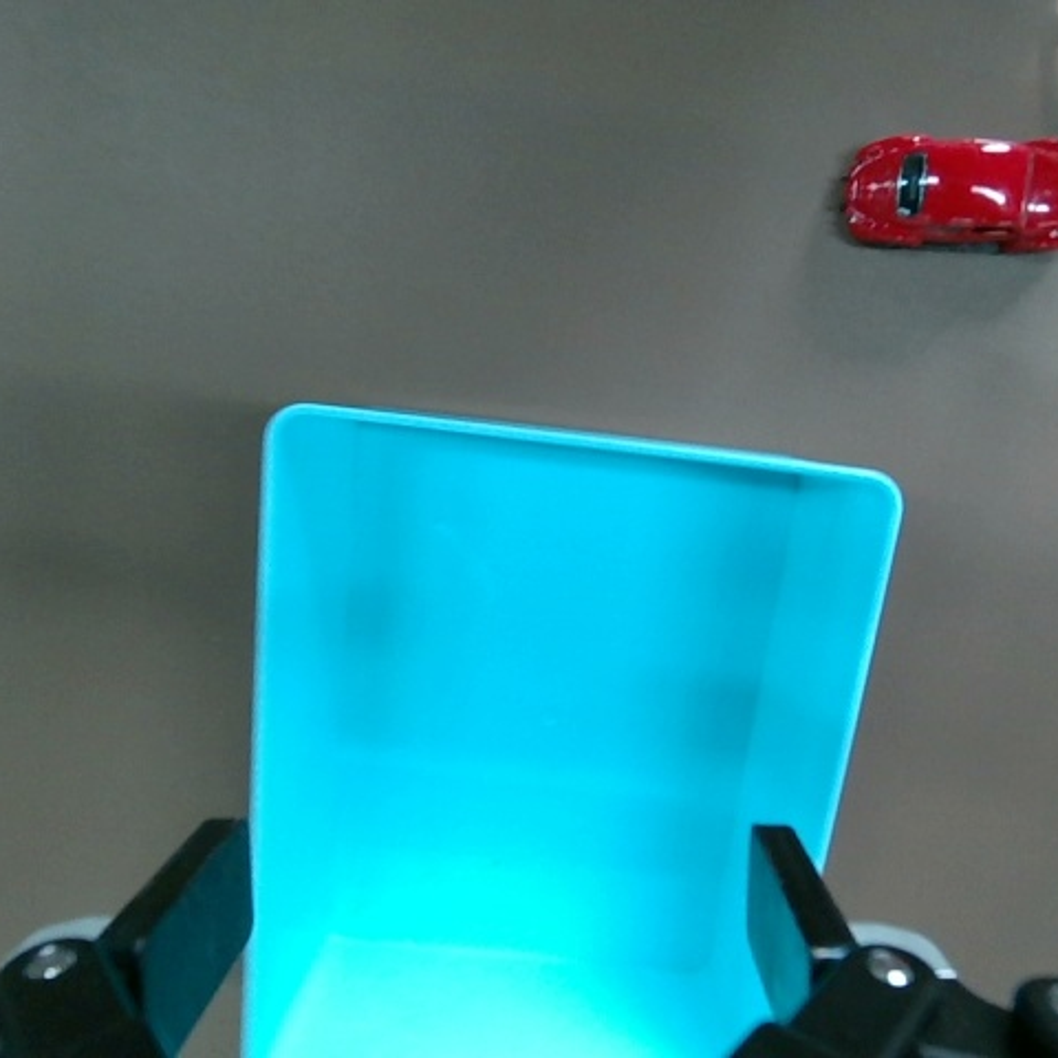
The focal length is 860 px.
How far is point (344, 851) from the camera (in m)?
0.468
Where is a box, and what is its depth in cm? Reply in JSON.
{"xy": [558, 730], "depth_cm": 45.1}
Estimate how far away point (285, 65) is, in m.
0.373
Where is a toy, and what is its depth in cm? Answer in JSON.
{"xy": [970, 192], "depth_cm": 35.7}
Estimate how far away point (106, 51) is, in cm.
37.1
